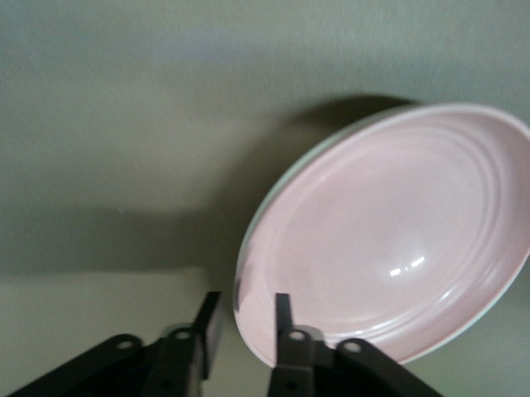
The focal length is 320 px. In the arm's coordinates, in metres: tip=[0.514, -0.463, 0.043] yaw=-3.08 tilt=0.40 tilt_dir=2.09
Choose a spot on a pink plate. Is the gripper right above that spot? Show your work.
Pink plate: pixel (392, 235)
Where the gripper would land: (243, 303)
Offset right in the image ≈ 0.092 m
Offset up in the image ≈ 0.025 m
Image right, in the arm's axes = (cos(yaw), sin(yaw)) = (cos(-3.08), sin(-3.08)) = (-0.998, -0.062)
Image up, in the arm's axes = (-sin(yaw), cos(yaw)) = (0.062, -0.998)
Move = offset right × image right + offset up × image up = 0.092 × (-0.998, -0.062) + 0.025 × (0.062, -0.998) = (-0.090, -0.031) m
Target = tip + move = (0.514, -0.463) + (-0.090, -0.031) = (0.424, -0.494) m
Distance to move = √((-0.090)² + (-0.031)²) = 0.095 m
Lined up (within 0.02 m)? 0.095 ≥ 0.02, so no
